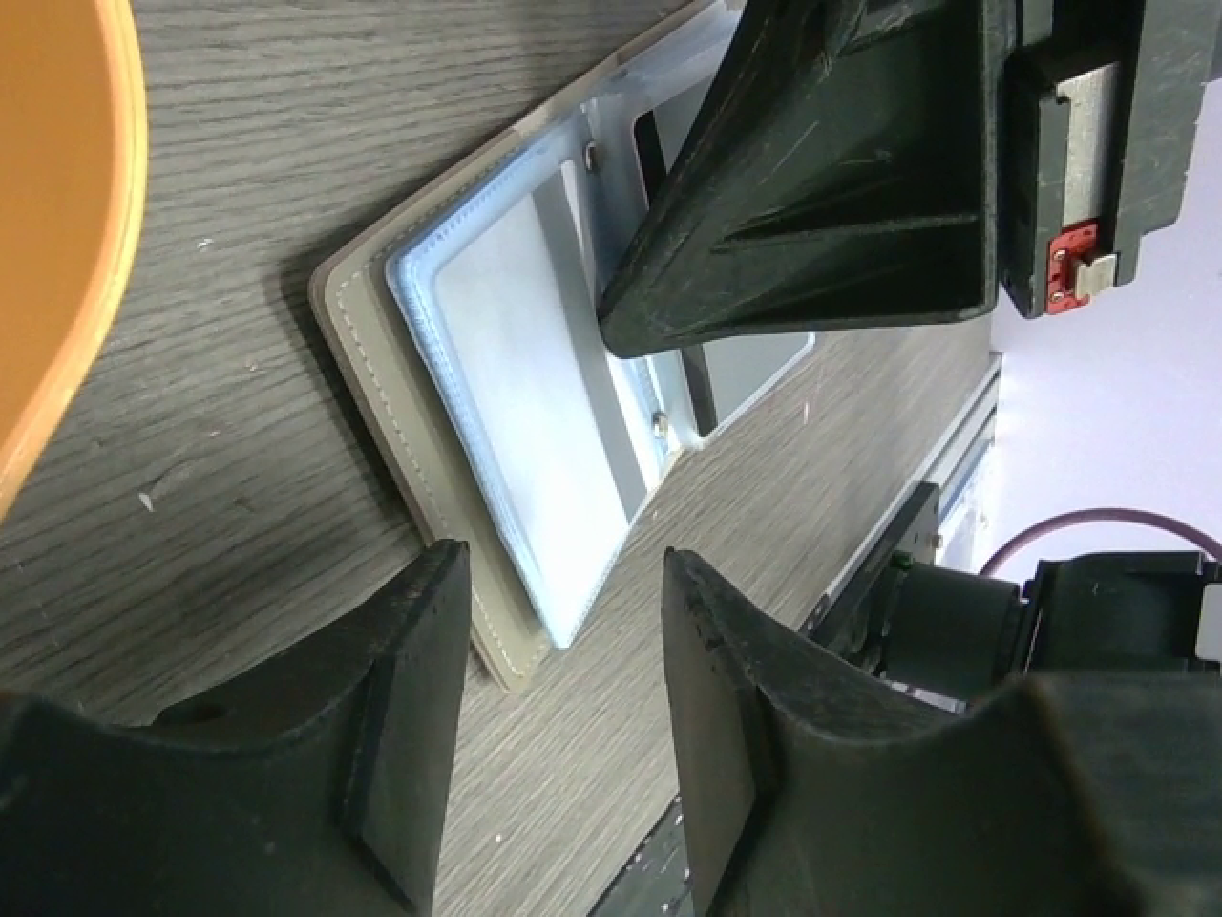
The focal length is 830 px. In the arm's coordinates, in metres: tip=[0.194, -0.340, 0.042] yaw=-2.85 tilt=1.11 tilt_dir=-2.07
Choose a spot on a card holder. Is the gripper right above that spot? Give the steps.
Card holder: at (522, 411)
Going straight down, the gripper lands at: (462, 541)
Gap right in the image: about 0.012 m
Gap up in the image: about 0.026 m
Image right, in the arm's axes = (cos(yaw), sin(yaw)) = (cos(-2.85), sin(-2.85)) = (-0.958, -0.287)
Image up, in the arm's axes = (-sin(yaw), cos(yaw)) = (0.287, -0.958)
Move = gap right * image right + gap up * image up = 0.012 * (-0.958, -0.287) + 0.026 * (0.287, -0.958) = (-0.004, -0.028) m
Goal = tip + move = (0.194, -0.340) + (-0.004, -0.028) = (0.190, -0.368) m
Distance to move = sqrt((-0.004)^2 + (-0.028)^2) = 0.028 m
Lined up (within 0.02 m)? 0.028 >= 0.02, so no
